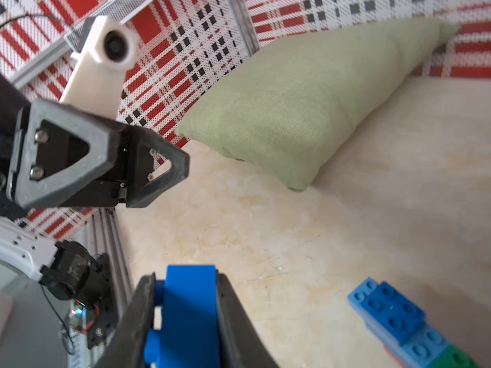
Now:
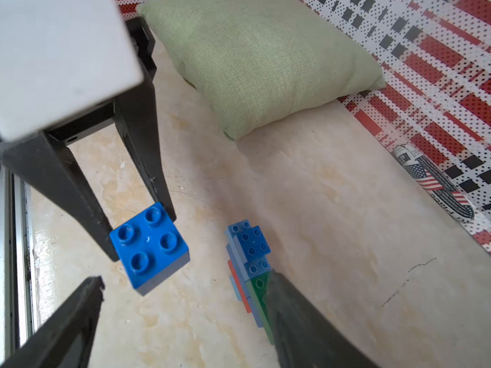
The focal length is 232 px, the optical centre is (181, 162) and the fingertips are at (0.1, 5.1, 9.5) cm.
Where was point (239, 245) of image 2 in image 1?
[374, 319]
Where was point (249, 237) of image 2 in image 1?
[378, 302]
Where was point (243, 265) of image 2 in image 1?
[400, 348]
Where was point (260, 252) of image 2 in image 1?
[409, 320]
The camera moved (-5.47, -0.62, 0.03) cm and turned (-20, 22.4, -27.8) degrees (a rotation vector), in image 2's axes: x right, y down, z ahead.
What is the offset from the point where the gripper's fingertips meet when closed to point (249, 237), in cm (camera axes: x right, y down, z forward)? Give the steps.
Match in image 1: (378, 302)
Lens distortion: small, but non-square pixels can throw off triangulation
Estimated depth: about 28.1 cm
Right of the camera: about 8.2 cm
Down from the camera: about 8.5 cm
From the fingertips = (right, down, depth) - fingertips = (8.2, 8.5, 28.1) - (0.1, 5.1, 9.5) = (8.1, 3.4, 18.6) cm
Between the fingers? no
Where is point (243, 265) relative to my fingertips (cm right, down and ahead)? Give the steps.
Match in image 1: (400, 348)
Lens distortion: small, but non-square pixels can throw off triangulation
Estimated depth: about 28.4 cm
Right of the camera: about 7.6 cm
Down from the camera: about 11.8 cm
From the fingertips = (right, down, depth) - fingertips = (7.6, 11.8, 28.4) - (0.1, 5.1, 9.5) = (7.5, 6.7, 18.9) cm
Between the fingers? no
